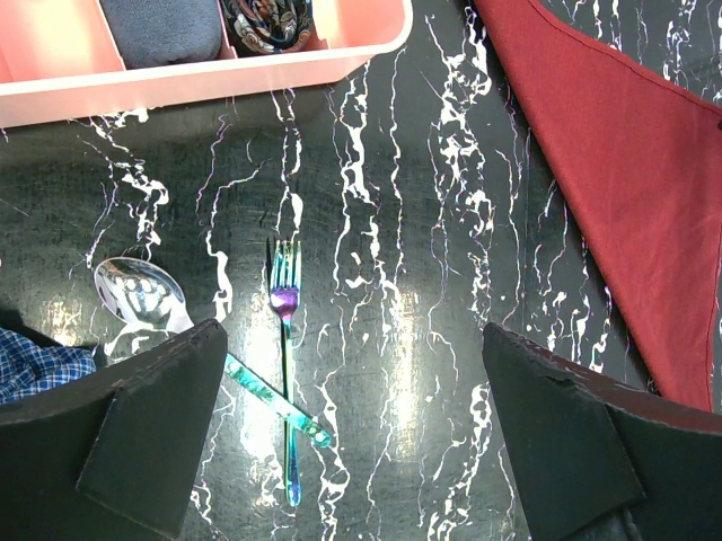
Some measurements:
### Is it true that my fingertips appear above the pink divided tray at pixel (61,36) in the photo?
No

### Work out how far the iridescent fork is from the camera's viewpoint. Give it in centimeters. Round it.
34cm

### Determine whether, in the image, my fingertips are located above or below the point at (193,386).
Above

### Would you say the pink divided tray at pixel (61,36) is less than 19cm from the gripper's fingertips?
No

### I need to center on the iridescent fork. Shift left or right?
Left

